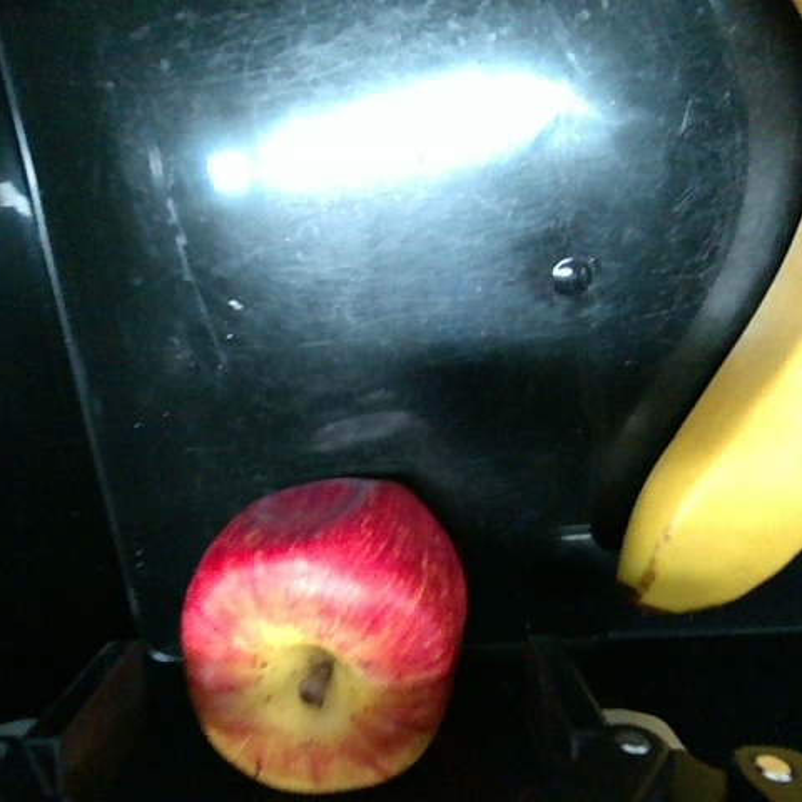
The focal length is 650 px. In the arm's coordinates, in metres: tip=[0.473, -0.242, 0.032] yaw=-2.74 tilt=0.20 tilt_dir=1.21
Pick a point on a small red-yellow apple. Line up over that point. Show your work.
Small red-yellow apple: at (324, 652)
Going straight down, the gripper lands at: (338, 653)
Offset right in the image ~ 0.002 m
Offset up in the image ~ 0.014 m
Image right, in the arm's axes = (cos(yaw), sin(yaw)) = (cos(-2.74), sin(-2.74)) = (-0.920, -0.391)
Image up, in the arm's axes = (-sin(yaw), cos(yaw)) = (0.391, -0.920)
Move = offset right * image right + offset up * image up = 0.002 * (-0.920, -0.391) + 0.014 * (0.391, -0.920) = (0.004, -0.014) m
Target = tip + move = (0.473, -0.242) + (0.004, -0.014) = (0.477, -0.256) m
Distance to move = sqrt(0.004**2 + (-0.014)**2) = 0.015 m
Lined up already (within 0.02 m)? 0.015 < 0.02, so yes
